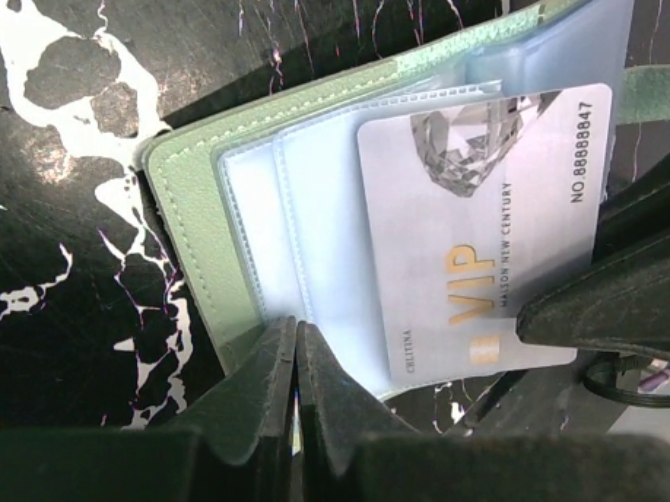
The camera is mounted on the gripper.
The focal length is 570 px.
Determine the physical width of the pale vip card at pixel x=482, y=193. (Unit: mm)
53

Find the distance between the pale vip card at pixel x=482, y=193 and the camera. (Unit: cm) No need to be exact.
13

